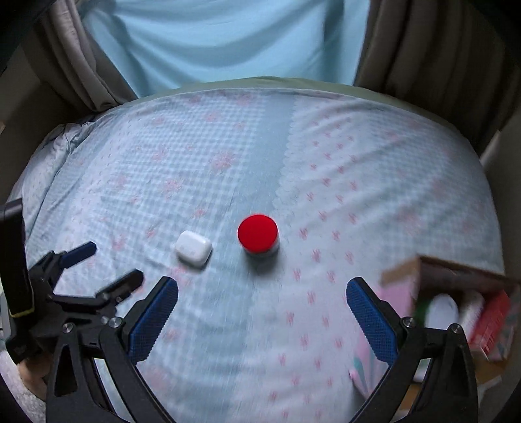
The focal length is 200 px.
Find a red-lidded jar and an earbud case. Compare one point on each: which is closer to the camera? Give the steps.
Red-lidded jar: at (259, 237), depth ≈ 25.4 cm
Earbud case: at (193, 249), depth ≈ 28.2 cm
Comparison: 25.4 < 28.2
Answer: red-lidded jar
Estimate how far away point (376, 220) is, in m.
0.273
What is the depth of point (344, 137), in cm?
34.8
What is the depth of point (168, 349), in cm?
23.4
